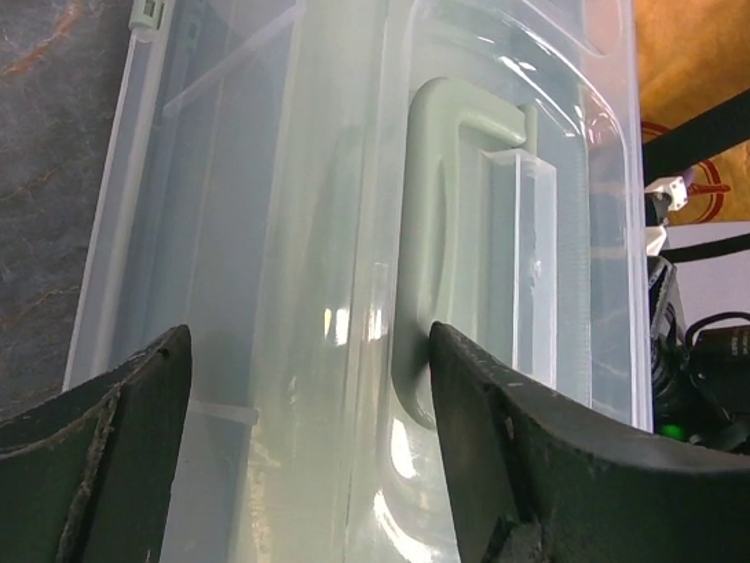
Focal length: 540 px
What's the distance from my viewpoint to the lid at 307,342?
1. 3.0 in
2. 5.2 in
3. 9.0 in
2
